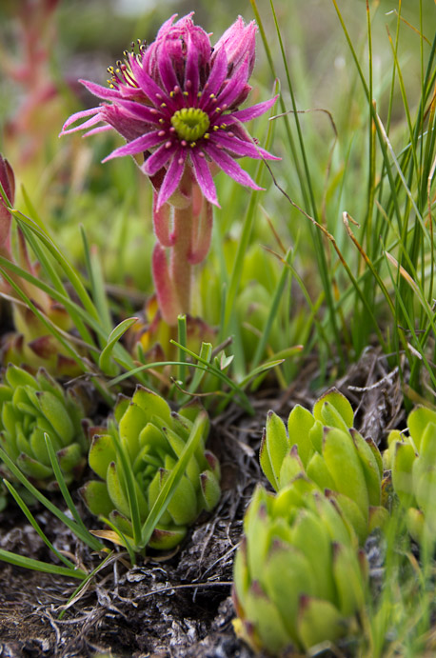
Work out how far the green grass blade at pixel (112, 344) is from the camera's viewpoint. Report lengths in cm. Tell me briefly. About 15.1 cm from the camera.
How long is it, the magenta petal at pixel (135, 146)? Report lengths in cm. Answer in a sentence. It's 1.0 cm long.
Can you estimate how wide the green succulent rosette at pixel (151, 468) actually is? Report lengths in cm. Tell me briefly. Close to 2.4 cm.
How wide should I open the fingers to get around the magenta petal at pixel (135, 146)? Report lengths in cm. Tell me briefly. 0.2 cm wide.
